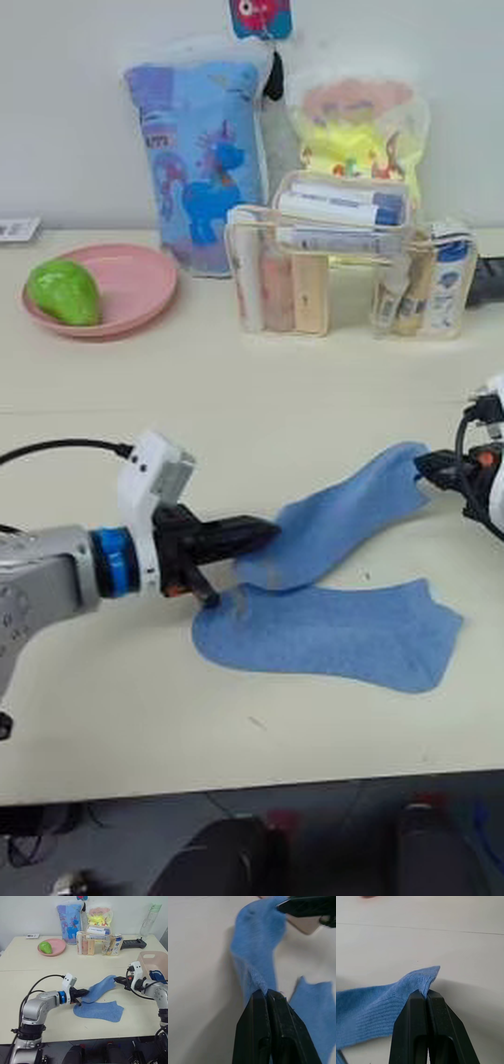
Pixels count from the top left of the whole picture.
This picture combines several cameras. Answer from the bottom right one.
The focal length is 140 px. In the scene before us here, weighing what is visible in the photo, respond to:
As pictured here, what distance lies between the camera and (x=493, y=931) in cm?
20.5

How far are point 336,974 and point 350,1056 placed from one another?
16.8 cm

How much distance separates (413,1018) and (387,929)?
0.866 ft

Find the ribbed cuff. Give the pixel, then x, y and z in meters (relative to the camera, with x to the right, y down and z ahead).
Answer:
(422, 980), at (0.001, 0.000, 0.093)

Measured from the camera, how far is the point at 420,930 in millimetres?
253

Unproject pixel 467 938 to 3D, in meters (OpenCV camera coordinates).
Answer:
(0.071, -0.064, 0.212)

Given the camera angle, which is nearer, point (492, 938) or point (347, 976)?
point (492, 938)

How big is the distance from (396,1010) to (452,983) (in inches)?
3.52

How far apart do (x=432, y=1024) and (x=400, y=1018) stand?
0.051ft

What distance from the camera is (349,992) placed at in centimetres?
15.7

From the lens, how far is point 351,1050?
0.156m

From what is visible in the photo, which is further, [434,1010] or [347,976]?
[347,976]

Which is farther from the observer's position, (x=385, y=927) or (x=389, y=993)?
(x=385, y=927)

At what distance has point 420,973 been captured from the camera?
3.94 inches

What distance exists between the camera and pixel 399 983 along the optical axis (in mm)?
114

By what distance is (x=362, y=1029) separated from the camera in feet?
0.465

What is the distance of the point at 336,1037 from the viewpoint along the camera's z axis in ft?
0.517

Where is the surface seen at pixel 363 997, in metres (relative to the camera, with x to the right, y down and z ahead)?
(-0.067, 0.020, 0.156)
